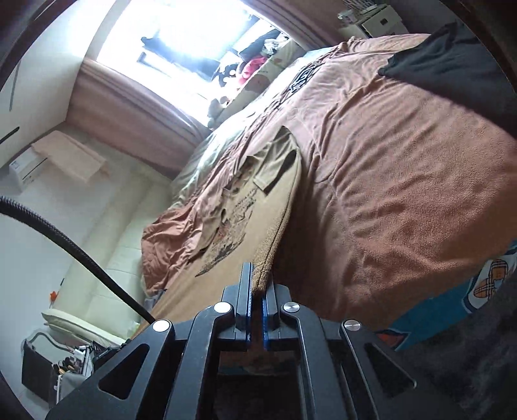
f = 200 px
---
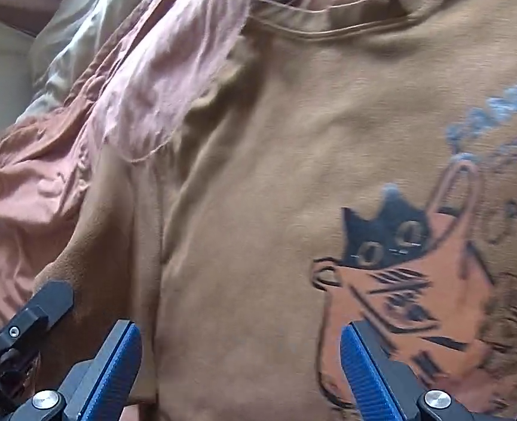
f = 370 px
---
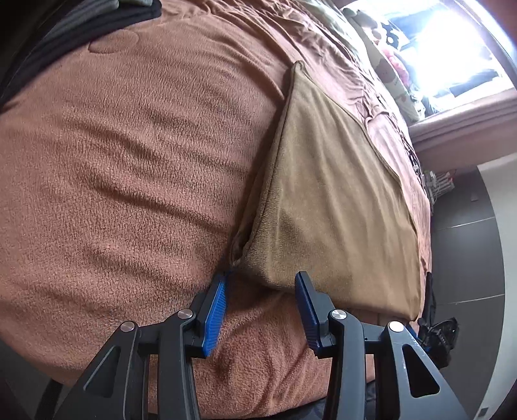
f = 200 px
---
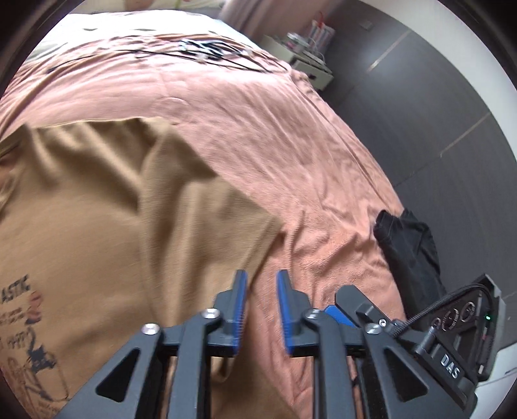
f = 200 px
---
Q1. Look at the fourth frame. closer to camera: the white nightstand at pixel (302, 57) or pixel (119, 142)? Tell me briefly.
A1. That's pixel (119, 142).

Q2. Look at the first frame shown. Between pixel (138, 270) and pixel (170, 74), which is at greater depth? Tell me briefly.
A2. Looks like pixel (170, 74).

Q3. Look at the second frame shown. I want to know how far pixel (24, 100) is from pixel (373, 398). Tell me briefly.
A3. Somewhere around 140 cm.

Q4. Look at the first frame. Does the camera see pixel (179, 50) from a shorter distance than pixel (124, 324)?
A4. Nope

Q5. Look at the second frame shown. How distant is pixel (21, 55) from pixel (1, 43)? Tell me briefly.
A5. Close to 10 cm.

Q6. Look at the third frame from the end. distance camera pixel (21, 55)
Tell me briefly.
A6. Depth: 116 cm.

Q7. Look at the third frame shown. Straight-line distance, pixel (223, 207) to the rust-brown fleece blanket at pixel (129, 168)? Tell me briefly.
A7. Just about 7 cm.

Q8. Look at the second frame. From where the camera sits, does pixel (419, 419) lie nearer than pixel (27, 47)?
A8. Yep

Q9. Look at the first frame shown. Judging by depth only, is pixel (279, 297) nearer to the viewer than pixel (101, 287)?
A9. Yep

